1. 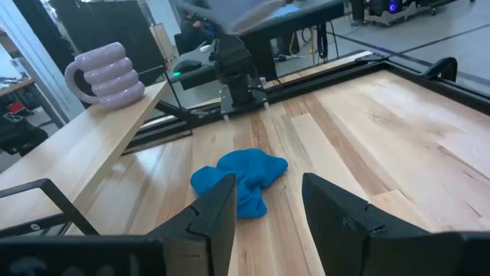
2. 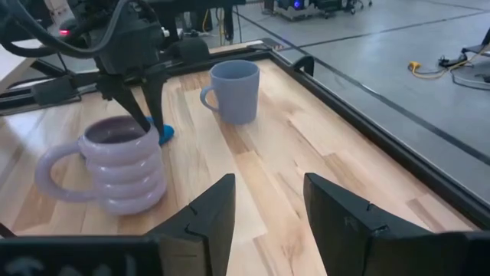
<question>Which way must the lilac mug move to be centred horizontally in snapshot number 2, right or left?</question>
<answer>right</answer>
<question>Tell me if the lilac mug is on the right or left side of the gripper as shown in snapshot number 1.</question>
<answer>left</answer>
